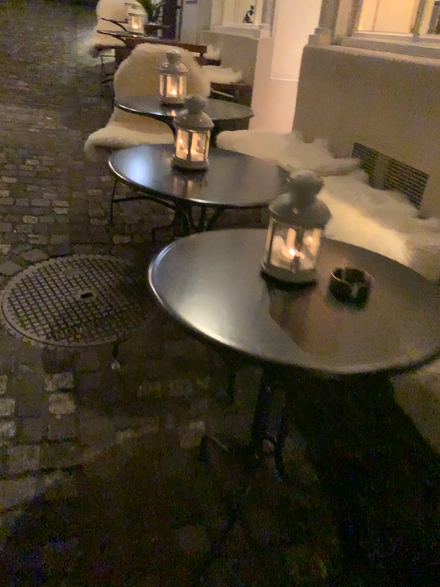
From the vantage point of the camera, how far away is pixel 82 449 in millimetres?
1488

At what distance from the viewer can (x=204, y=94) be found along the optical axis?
8.63 ft

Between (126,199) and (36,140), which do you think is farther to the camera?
(36,140)

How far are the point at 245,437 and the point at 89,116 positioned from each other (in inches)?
151

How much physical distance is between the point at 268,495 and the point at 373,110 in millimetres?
1517

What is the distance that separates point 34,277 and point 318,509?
1.59 m

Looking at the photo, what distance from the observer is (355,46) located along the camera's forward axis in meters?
2.24

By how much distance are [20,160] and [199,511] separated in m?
2.80

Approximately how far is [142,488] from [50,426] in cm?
38

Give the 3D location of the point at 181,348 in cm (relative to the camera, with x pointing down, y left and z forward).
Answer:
(24, 15, 194)

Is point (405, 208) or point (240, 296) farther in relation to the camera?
point (405, 208)

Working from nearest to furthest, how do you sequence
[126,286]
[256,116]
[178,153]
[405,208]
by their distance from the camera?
[178,153], [405,208], [126,286], [256,116]

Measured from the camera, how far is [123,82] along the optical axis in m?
2.64

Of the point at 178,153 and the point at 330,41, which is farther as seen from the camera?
the point at 330,41

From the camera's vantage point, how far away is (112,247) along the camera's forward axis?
2537 mm

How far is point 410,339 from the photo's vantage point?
80 centimetres

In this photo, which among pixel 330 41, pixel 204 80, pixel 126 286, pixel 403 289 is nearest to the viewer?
pixel 403 289

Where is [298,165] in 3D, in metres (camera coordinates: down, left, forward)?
(-0.55, -0.35, 2.19)

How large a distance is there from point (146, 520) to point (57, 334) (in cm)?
88

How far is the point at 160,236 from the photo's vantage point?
264 centimetres

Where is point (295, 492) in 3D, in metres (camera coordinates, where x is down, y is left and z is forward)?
(0.59, -0.22, 1.40)

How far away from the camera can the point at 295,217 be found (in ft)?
2.91

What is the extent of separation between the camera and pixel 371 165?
2.01 meters
